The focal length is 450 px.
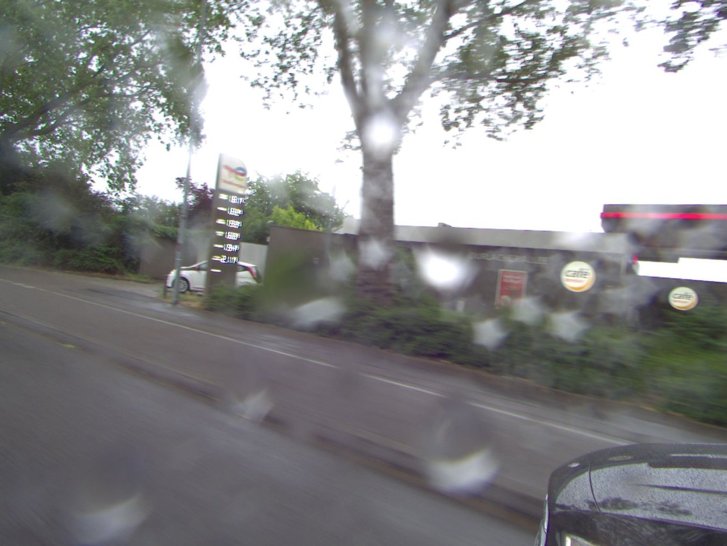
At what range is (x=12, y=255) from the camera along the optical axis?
64.8 ft

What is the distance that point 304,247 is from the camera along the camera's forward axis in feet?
77.5

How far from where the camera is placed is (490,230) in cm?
2118

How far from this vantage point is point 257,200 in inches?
1614

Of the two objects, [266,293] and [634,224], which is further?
[634,224]

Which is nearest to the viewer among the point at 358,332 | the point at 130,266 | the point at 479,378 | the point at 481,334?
the point at 479,378

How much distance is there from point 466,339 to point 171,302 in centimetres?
930

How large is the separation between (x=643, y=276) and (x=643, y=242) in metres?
5.18

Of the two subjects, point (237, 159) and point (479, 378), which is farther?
point (237, 159)

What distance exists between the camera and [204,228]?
90.9 feet

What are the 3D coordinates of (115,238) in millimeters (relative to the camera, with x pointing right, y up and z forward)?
(-11386, 1517, 21128)

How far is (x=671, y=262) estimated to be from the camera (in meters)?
28.5

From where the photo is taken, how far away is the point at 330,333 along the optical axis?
9751 millimetres

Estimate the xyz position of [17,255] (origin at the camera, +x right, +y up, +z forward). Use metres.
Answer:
(-14.82, 0.68, 19.86)

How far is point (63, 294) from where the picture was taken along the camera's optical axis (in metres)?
12.0

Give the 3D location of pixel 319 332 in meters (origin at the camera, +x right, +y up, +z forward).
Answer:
(-0.98, -1.27, 9.95)

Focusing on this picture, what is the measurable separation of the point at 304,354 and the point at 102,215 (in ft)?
59.1

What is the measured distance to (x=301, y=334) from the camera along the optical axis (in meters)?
9.86

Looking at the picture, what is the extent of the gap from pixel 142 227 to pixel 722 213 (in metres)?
24.2

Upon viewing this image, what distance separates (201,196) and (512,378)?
23773 millimetres

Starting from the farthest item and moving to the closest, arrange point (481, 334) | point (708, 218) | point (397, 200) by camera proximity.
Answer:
1. point (708, 218)
2. point (397, 200)
3. point (481, 334)

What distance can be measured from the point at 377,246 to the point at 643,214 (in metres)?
13.1

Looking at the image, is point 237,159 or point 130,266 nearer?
point 237,159
